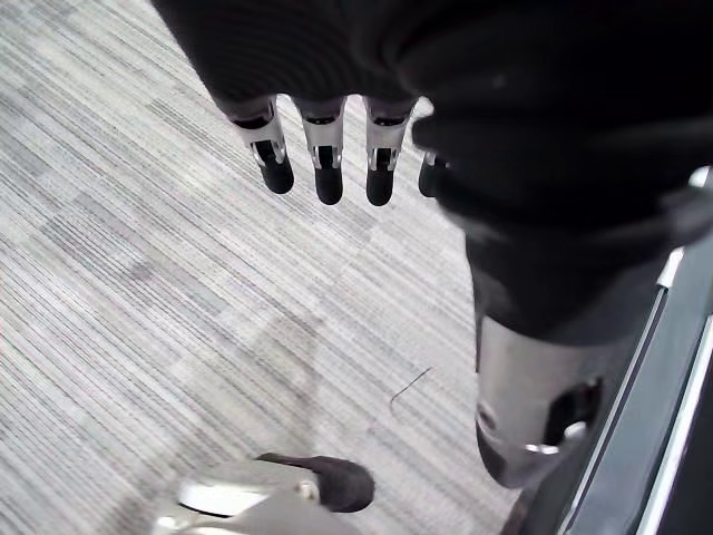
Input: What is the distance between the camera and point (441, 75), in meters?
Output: ~0.057 meters
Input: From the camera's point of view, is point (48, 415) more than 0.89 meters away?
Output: No
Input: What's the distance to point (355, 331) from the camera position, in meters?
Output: ~0.593 meters
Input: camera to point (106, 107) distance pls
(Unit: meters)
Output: ~0.663 meters
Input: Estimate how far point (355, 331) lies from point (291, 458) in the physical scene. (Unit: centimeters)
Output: ~21.8 centimeters
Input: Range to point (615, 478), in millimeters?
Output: ~444 millimeters
